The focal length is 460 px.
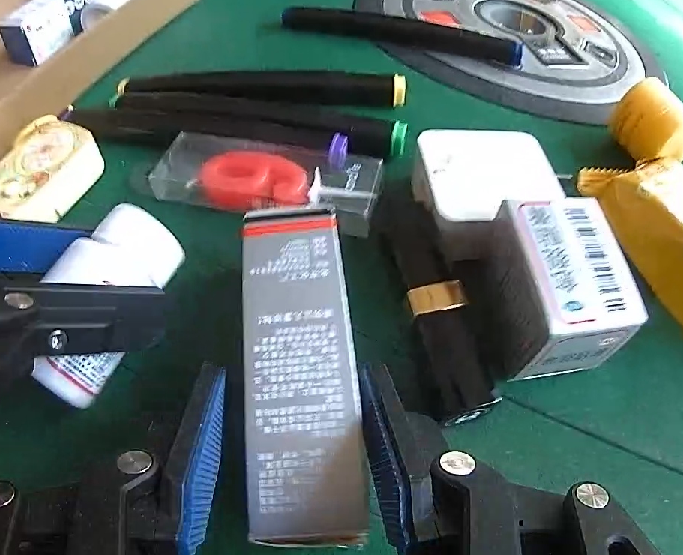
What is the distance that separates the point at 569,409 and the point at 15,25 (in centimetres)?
36.3

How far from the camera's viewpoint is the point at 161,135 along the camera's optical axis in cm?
19.0

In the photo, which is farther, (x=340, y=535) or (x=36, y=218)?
(x=36, y=218)

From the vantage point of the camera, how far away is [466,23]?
0.264 metres

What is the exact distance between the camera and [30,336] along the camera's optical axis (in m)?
0.085

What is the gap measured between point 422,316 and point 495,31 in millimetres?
225

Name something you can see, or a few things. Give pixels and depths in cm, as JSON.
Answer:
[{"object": "tall grey box", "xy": [303, 377], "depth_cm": 10.7}]

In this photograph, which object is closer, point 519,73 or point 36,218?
point 36,218

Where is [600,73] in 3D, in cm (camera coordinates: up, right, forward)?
(12.7, 16.9, 24.1)

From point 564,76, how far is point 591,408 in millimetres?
197

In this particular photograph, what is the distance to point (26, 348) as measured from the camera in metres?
0.084

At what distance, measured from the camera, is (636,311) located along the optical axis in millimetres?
111

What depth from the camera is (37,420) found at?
0.416 ft

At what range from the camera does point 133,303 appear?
114mm

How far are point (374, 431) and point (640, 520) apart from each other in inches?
4.00

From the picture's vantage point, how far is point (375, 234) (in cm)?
16.9

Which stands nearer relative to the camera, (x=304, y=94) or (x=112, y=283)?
(x=112, y=283)

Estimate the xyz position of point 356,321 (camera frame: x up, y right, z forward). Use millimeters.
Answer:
(-14, 5, 150)
